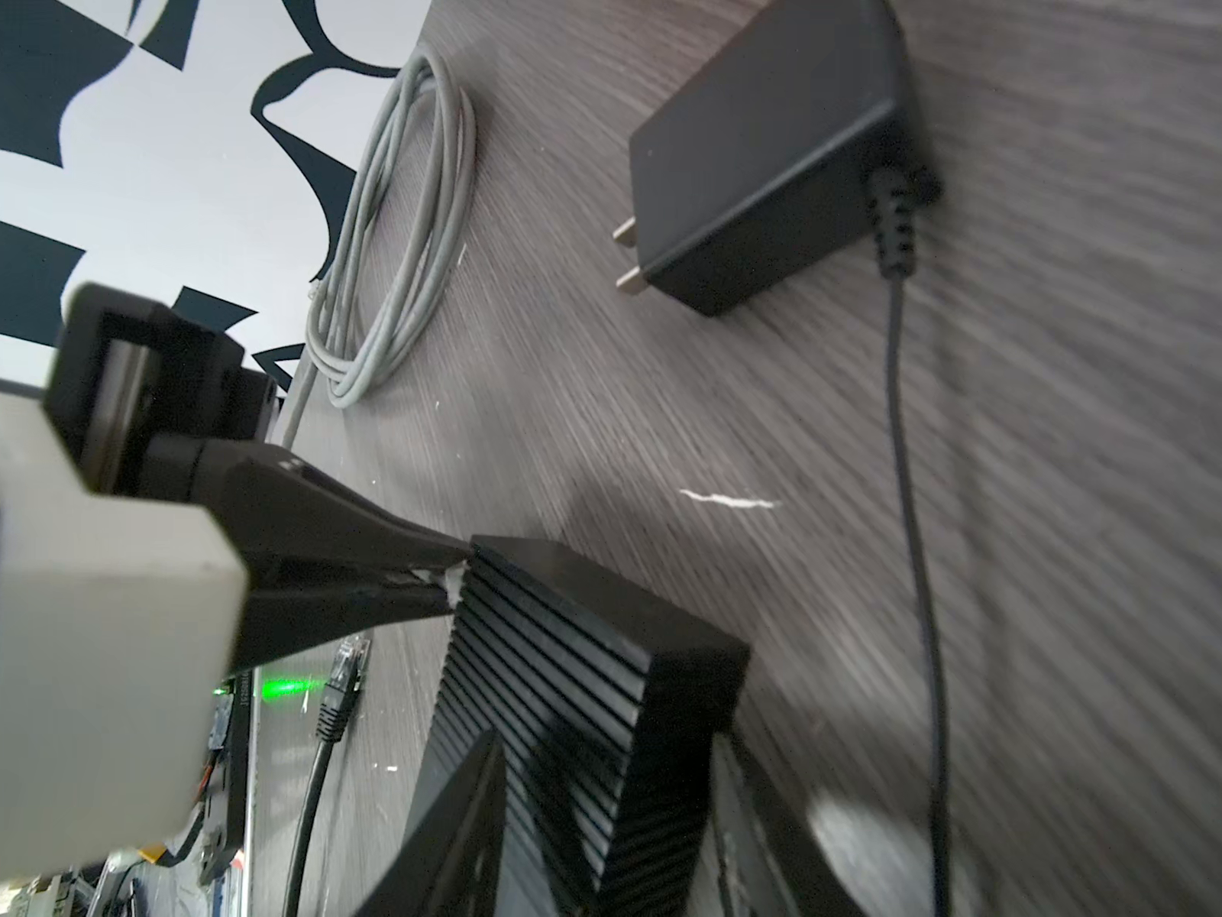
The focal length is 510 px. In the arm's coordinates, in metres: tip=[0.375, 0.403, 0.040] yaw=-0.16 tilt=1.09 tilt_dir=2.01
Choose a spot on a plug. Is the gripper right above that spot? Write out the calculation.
Plug: at (758, 154)
Where the gripper would land: (602, 757)
Gap right in the picture ≈ 0.049 m
Gap up in the picture ≈ 0.090 m
Picture right, in the arm's axes = (cos(yaw), sin(yaw)) = (cos(-0.16), sin(-0.16)) = (0.987, -0.159)
Picture up, in the arm's axes = (-sin(yaw), cos(yaw)) = (0.159, 0.987)
Move = gap right × picture right + gap up × picture up = 0.049 × (0.987, -0.159) + 0.090 × (0.159, 0.987) = (0.063, 0.081) m
New position = tip + move = (0.375, 0.403) + (0.063, 0.081) = (0.438, 0.484) m
Distance to move = √(0.063² + 0.081²) = 0.103 m
Lined up (within 0.02 m)? 0.103 ≥ 0.02, so no
